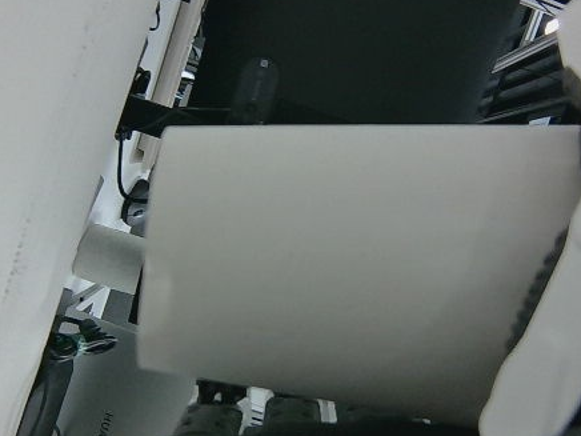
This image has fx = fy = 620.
Q1. Can you tell how far the point at (377, 94) is from the camera?
A1. Estimated at 69.3 cm.

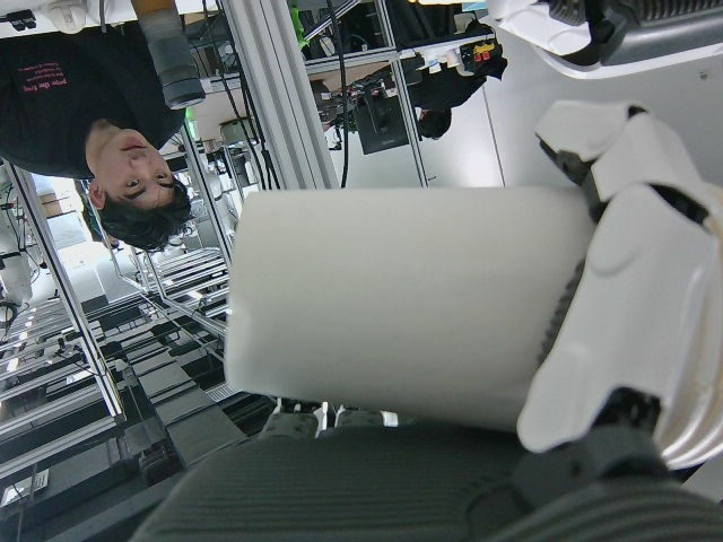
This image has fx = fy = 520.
Q2. Can you tell how far the point at (260, 49) is from the camera?
A2. Estimated at 57.3 cm.

